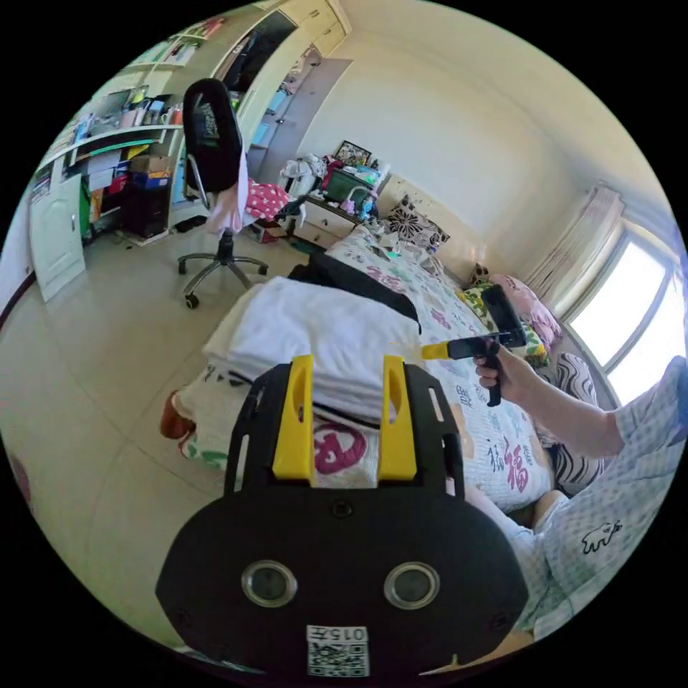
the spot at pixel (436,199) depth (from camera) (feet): 5.4
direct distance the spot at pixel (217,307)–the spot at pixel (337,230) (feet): 4.0
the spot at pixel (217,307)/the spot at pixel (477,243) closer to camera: spot at pixel (217,307)
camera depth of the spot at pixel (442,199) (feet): 5.4
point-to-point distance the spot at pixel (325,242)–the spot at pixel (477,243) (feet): 5.6
